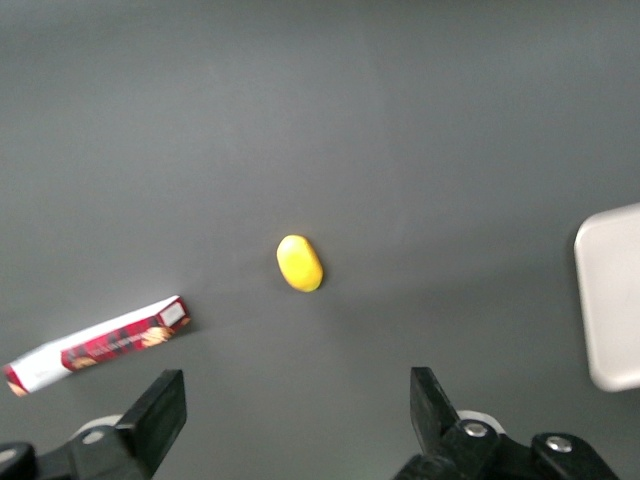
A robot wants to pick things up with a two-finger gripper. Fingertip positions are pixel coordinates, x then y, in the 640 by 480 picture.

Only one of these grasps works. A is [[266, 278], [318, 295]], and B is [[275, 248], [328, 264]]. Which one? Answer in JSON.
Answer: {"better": "B", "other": "slips"}

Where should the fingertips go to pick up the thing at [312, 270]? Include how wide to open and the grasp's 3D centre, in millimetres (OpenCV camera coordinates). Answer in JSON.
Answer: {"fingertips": [[279, 272], [322, 251]], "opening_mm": 71, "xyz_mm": [-32, 24, 562]}

